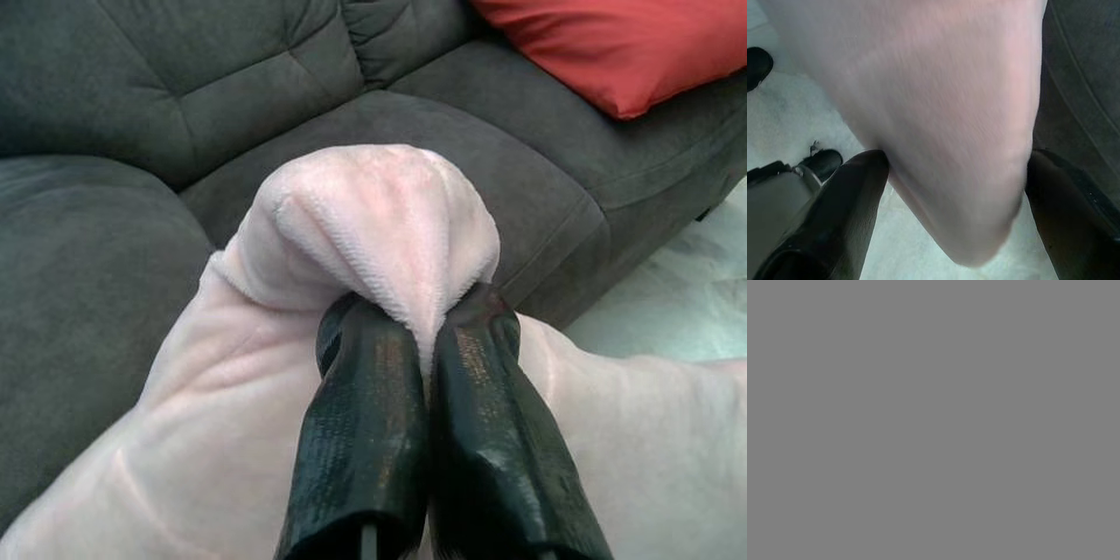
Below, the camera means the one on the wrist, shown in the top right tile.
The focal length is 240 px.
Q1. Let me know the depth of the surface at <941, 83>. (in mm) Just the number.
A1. 67

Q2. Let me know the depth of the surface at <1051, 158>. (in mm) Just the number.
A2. 76

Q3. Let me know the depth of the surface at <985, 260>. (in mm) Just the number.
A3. 100

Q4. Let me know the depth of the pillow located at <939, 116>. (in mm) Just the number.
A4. 68

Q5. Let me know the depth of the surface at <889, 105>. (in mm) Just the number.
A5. 76

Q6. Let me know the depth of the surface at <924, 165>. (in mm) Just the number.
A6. 75

